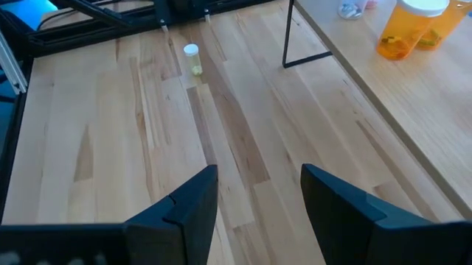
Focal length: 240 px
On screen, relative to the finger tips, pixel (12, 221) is lower.
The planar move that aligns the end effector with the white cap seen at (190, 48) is 10.5 centimeters to the left and 4.9 centimeters up.
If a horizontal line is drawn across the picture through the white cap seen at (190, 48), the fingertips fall below it.
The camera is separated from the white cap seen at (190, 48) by 44.6 centimeters.
